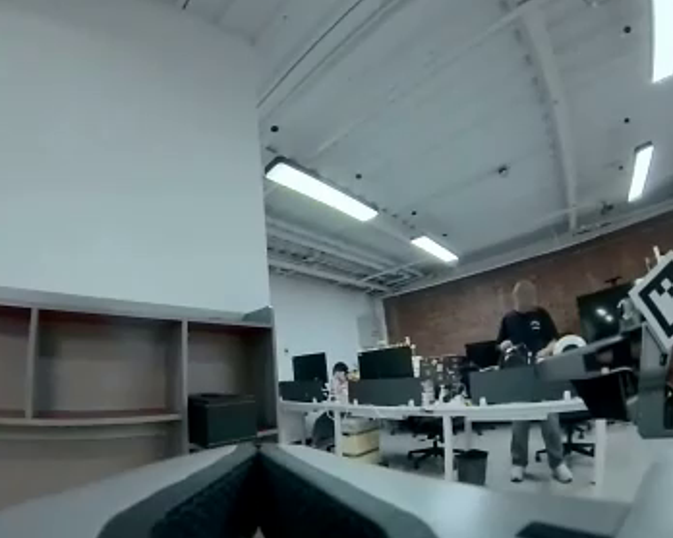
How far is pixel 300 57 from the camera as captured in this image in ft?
5.51

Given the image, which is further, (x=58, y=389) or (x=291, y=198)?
(x=291, y=198)

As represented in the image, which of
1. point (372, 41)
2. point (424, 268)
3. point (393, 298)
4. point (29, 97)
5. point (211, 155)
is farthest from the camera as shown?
point (393, 298)

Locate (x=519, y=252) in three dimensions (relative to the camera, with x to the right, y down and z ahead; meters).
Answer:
(3.233, -0.326, 5.066)

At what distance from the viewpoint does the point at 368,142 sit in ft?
8.50

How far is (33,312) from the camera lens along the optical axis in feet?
1.11

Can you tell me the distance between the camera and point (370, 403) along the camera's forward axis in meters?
2.88

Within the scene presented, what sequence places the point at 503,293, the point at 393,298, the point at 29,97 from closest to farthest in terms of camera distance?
1. the point at 29,97
2. the point at 503,293
3. the point at 393,298

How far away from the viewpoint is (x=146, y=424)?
524 millimetres

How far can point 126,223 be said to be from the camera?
0.65m

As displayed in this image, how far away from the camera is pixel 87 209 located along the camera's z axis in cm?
57.1

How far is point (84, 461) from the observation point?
39.3cm

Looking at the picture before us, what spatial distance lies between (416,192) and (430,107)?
4.170 feet

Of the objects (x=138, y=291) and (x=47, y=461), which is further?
(x=138, y=291)

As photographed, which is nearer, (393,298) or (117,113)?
(117,113)

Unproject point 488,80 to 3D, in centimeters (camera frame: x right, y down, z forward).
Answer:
(122.1, -142.8, 206.3)

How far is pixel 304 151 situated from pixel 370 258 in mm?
2497

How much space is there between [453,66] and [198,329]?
2.38 meters

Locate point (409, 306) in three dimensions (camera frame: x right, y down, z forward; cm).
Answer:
(150.1, 75.6, 611.4)

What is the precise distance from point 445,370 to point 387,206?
6.616 ft

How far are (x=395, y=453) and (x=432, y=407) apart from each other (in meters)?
1.65

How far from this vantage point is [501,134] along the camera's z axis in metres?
2.65

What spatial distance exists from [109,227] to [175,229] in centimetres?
19.2
